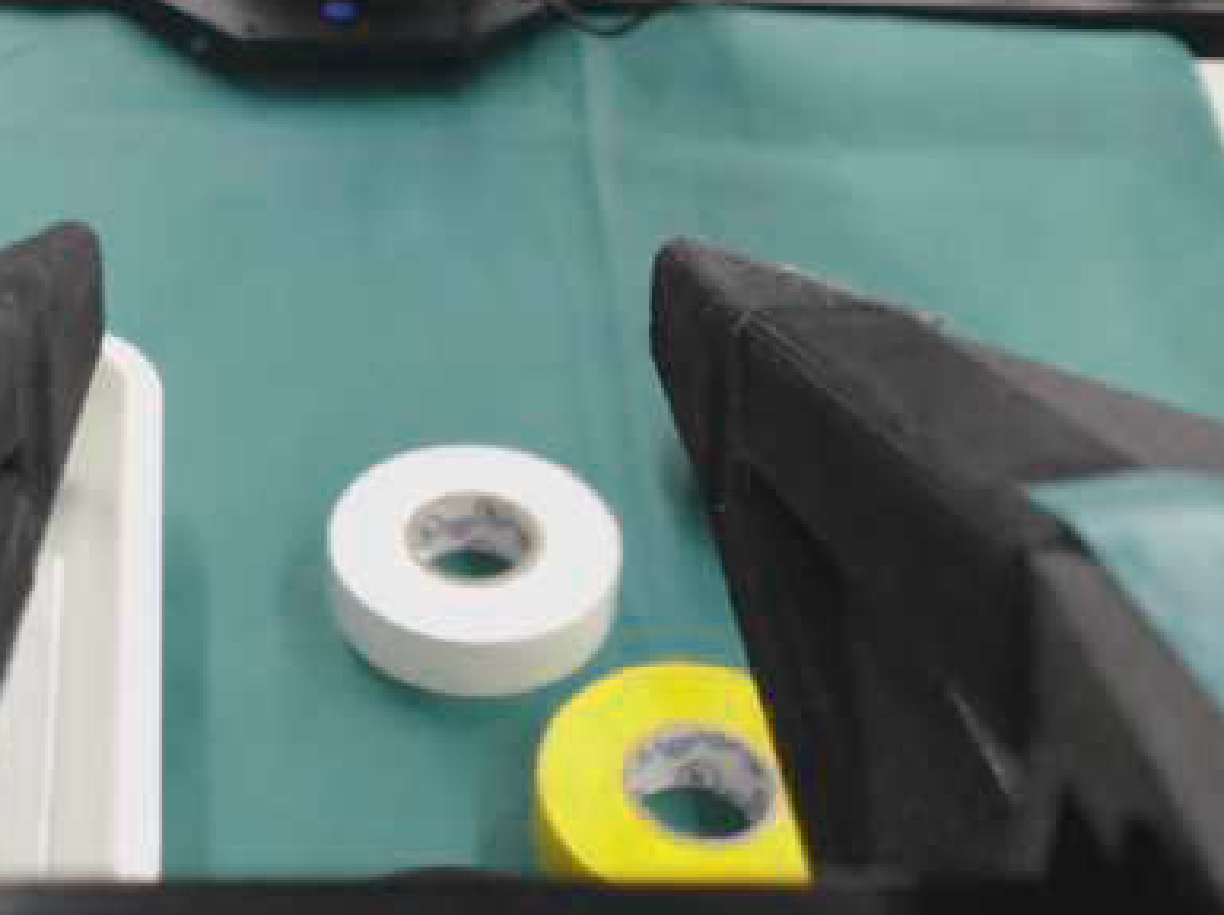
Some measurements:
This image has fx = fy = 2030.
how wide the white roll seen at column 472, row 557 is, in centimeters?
7.3

